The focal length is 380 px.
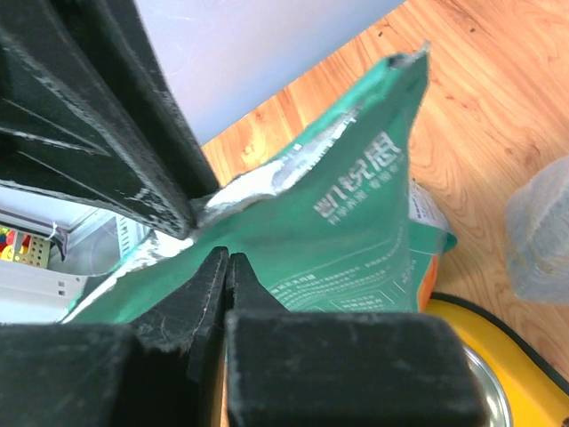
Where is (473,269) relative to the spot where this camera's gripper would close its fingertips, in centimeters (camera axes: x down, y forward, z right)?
(3.9, 26.0, 21.2)

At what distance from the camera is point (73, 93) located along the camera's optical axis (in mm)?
94

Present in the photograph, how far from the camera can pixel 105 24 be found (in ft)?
0.343

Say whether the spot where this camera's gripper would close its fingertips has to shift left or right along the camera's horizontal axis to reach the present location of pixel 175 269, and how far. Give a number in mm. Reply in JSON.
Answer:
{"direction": "left", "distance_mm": 18}

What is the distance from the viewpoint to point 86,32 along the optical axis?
0.351 feet

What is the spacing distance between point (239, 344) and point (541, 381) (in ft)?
1.300

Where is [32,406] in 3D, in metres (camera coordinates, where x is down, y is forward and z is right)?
(0.015, 0.027, -0.019)

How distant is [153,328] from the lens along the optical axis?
0.239 feet

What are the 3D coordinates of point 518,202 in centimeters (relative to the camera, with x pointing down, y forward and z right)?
(-0.9, 33.5, 19.2)

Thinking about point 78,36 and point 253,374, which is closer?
point 253,374

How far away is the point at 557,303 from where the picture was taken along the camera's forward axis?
14.19 inches

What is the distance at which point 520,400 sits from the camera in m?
0.323

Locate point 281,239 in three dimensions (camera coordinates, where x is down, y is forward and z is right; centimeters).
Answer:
(1.0, 14.4, -0.2)

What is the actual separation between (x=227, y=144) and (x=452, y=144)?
34.2cm

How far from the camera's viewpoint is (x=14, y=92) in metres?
0.107

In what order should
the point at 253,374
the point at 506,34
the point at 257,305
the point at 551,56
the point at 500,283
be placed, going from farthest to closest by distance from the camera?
the point at 506,34, the point at 551,56, the point at 500,283, the point at 257,305, the point at 253,374

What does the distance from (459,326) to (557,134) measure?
22.0 cm

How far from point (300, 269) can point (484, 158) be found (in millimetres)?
352

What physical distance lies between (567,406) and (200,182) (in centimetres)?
36.0

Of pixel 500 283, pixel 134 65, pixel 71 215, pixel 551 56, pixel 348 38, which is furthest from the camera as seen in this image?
pixel 71 215

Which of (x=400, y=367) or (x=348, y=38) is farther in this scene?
(x=348, y=38)

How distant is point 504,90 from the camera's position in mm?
450

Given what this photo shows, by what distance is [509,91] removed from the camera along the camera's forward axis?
44.7 centimetres

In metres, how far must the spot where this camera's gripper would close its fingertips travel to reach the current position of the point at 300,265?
0.032

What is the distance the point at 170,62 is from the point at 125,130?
0.505m

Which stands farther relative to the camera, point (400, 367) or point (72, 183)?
point (72, 183)

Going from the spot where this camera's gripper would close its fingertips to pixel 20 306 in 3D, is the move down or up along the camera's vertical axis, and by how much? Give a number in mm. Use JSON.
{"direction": "down", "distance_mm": 76}
